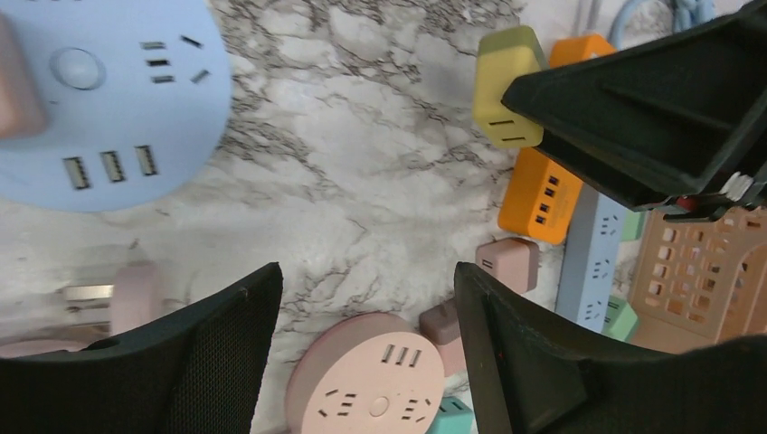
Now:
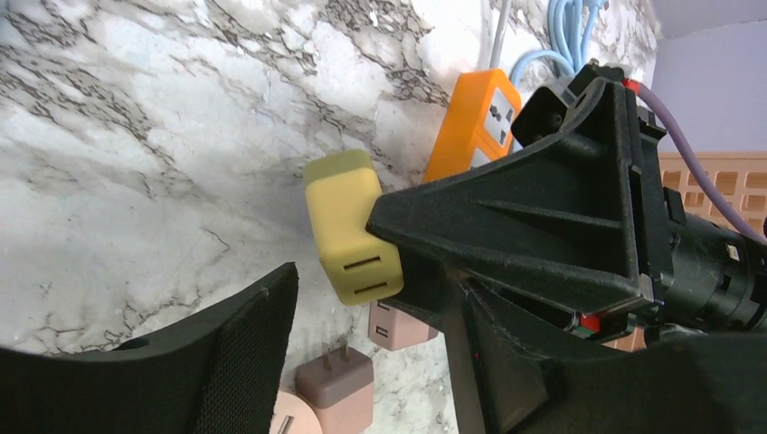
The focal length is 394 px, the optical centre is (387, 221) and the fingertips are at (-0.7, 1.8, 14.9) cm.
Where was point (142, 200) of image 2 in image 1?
[307, 204]
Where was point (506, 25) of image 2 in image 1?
out of view
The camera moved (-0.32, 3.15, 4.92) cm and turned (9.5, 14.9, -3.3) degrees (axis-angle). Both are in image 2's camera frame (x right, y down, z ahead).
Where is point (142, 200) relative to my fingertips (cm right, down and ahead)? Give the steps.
Match in image 1: (307, 204)
Lens distortion: small
With the camera's turn undone = (307, 204) rotated by (-9.5, -14.9, 3.3) degrees = (190, 263)
Shift in y = 263 - 200 = 63 px
Pixels from centre = 263 - 221 = 42 px
Depth = (focal length × move down - pixels from centre × move ahead) / shift = (394 × 3.15 - 42 × 4.92) / 63 = (1241.1 - 206.64) / 63 = 1034.46 / 63 = 16.4 cm
Right of the camera ≈ -10.4 cm
Down from the camera ≈ -0.9 cm
From the fingertips = (right, down, depth) - fingertips = (-10.4, -0.9, 16.4) - (-0.7, 1.8, 14.9) = (-9.7, -2.7, 1.5) cm
Between the fingers? no
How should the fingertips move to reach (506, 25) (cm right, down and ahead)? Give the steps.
Match in image 1: out of view, so can't triangulate
Depth by eye ≈ 32.1 cm
Right of the camera ≈ 9.8 cm
Down from the camera ≈ -16.2 cm
From the fingertips = (right, down, depth) - fingertips = (9.8, -16.2, 32.1) - (-0.7, 1.8, 14.9) = (10.5, -18.0, 17.2) cm
Between the fingers? no
